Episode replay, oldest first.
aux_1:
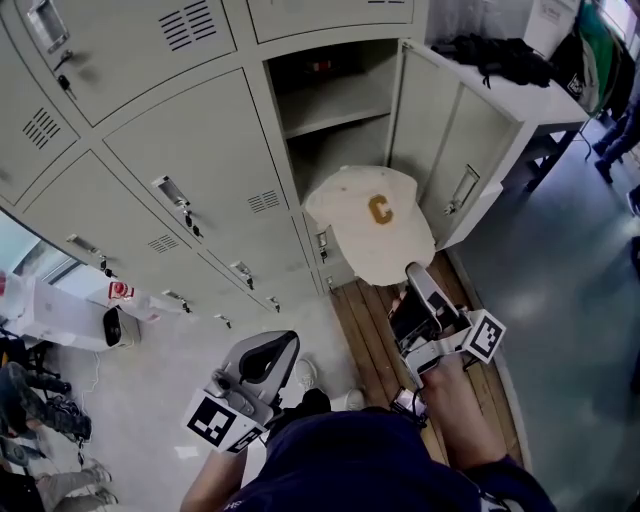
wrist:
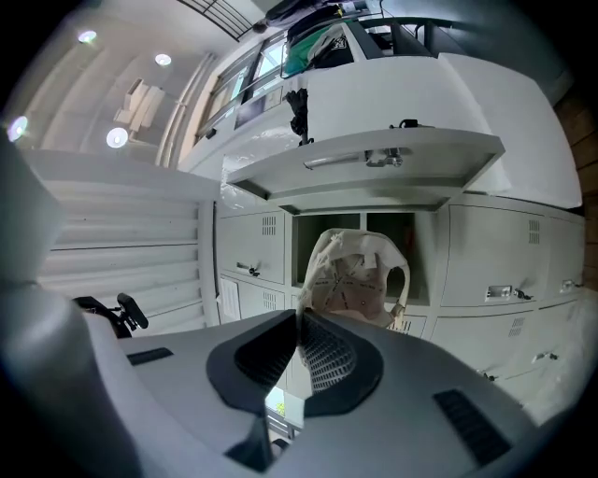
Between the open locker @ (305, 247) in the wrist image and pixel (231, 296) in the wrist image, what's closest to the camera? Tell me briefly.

The open locker @ (305, 247) in the wrist image, it seems.

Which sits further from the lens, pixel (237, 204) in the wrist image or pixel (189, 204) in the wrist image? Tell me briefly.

Pixel (189, 204) in the wrist image, by depth.

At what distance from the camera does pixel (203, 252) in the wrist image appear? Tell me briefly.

140.2 cm.

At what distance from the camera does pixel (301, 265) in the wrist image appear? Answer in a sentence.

It's about 51.2 cm away.

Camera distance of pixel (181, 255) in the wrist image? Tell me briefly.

Looks like 129.6 cm.

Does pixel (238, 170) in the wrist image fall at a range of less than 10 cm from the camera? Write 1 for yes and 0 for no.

0

